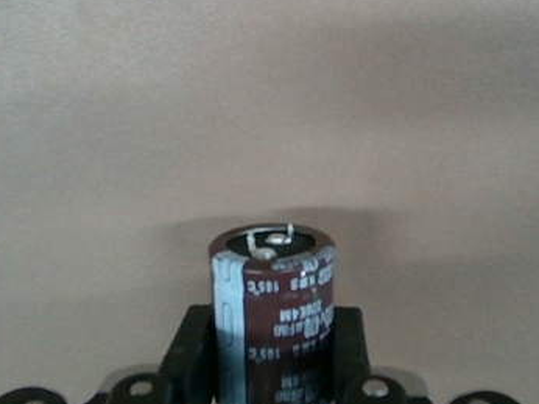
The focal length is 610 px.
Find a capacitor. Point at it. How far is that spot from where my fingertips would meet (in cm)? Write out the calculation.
Where the fingertips would meet: at (272, 363), depth: about 16.4 cm
Capacitor: at (271, 269), depth: about 13.1 cm
Ahead = object depth - fingertip depth = 13.1 - 16.4 = -3.3 cm
Right of the fingertips: about 0.2 cm
Down from the fingertips: about -3.3 cm
Distance = sqrt(ahead^2 + right^2 + down^2) = sqrt((-3.3)^2 + 0.2^2 + (-3.3)^2) = 4.7 cm
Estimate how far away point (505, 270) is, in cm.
18.2
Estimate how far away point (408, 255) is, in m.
0.18
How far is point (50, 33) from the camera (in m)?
0.17
